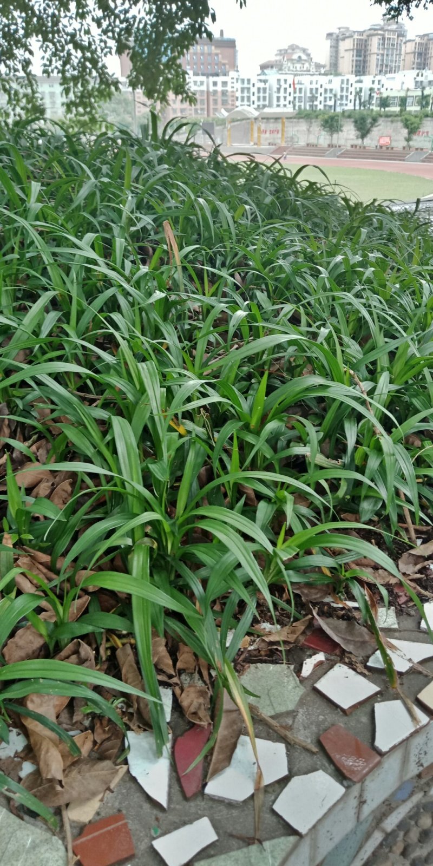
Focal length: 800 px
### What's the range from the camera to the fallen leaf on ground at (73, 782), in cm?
106.6cm

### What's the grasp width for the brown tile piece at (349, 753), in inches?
2.0in

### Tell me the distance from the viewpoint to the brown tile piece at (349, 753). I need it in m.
1.137m

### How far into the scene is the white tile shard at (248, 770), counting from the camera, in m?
1.103m

